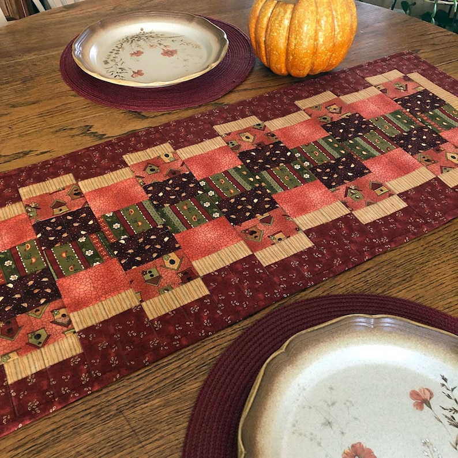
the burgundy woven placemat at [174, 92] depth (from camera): 1.40m
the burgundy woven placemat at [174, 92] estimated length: 0.32m
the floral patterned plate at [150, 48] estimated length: 0.30m
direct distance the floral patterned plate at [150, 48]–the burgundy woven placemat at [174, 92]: 0.13m
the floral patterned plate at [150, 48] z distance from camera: 1.48m
